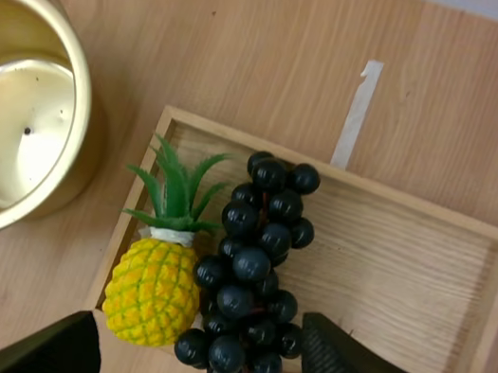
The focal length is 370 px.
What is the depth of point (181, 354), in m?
0.21
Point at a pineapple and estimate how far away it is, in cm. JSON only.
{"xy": [151, 303], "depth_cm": 21.0}
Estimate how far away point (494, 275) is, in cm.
24.1
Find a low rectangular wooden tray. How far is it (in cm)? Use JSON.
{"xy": [411, 275], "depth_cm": 25.3}
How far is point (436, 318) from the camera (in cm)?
25.0
